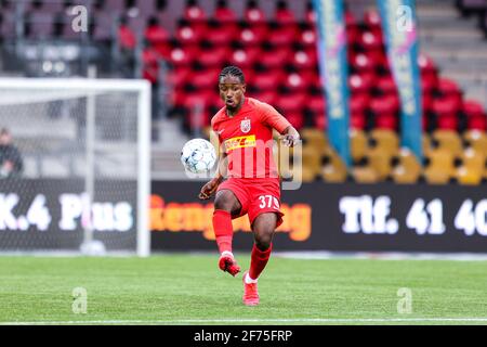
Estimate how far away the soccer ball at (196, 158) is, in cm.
1124.2
